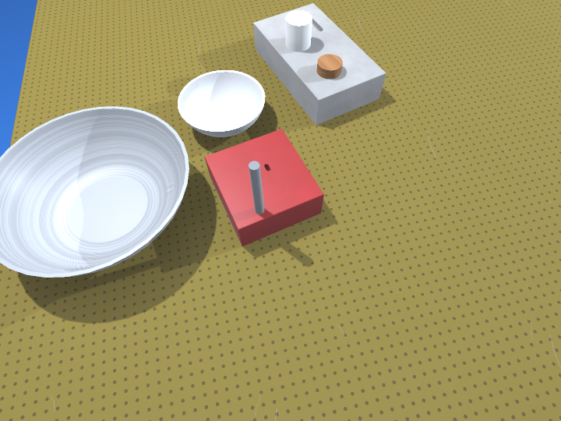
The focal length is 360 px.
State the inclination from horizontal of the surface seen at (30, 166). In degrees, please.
57°
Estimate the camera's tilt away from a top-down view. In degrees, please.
31°
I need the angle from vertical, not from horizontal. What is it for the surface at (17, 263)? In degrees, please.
27°
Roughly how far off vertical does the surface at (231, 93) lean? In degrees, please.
44°
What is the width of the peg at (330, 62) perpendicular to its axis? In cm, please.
2.7 centimeters
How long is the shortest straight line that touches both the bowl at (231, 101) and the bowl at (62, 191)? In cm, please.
2.8 centimeters
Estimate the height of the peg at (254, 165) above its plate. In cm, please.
6.1 centimeters
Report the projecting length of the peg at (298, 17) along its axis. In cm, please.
3.1 centimeters
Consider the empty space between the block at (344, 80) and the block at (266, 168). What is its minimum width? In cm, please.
5.1 centimeters
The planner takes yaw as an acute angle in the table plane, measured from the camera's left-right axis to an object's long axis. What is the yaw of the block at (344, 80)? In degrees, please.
62°
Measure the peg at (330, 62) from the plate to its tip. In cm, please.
1.1 centimeters
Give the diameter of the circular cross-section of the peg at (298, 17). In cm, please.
2.9 centimeters
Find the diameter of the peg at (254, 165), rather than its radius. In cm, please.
0.8 centimeters
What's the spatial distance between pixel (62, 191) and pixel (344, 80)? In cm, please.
30.4 centimeters
